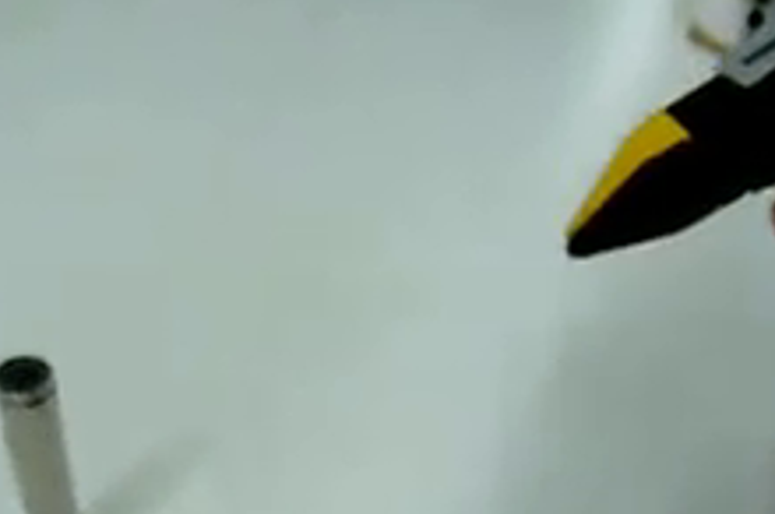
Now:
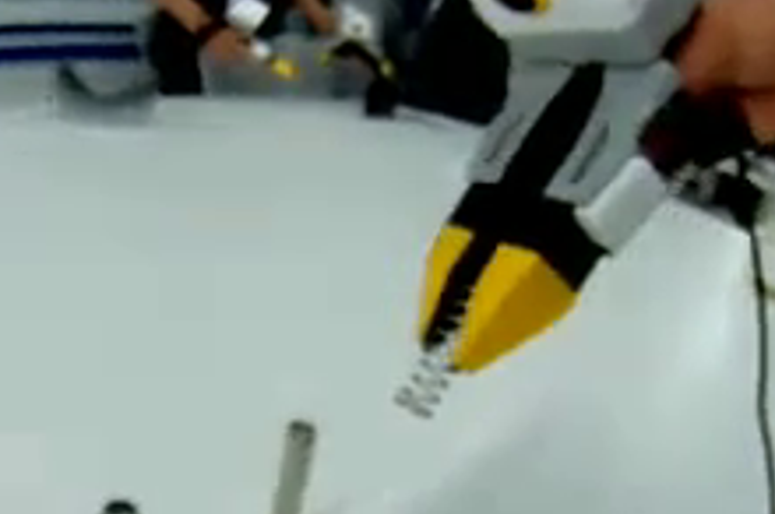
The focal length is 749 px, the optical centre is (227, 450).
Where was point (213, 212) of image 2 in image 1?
[3, 17]
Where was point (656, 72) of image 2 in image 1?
moved
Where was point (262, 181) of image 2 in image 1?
out of view
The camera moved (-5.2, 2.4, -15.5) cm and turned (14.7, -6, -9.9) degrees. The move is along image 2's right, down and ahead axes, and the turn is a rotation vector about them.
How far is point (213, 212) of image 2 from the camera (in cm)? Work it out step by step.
Same point in image 1: (3, 17)
Lens distortion: too large to triangulate
Depth by eye ≈ 70.8 cm
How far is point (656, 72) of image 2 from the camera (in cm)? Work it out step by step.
Same point in image 1: it moved, so can't triangulate
Depth by eye ≈ 19.6 cm
